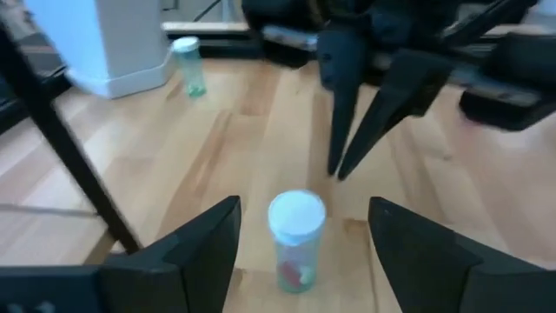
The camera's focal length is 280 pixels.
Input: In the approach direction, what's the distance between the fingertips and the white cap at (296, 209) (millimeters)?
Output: 18 millimeters along the approach axis.
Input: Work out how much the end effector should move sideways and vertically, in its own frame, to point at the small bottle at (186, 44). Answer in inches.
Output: Move the gripper 4.5 inches to the left and 2.7 inches up.
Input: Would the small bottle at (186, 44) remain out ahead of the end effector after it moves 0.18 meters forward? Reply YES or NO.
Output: YES
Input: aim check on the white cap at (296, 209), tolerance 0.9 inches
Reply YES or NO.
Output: YES
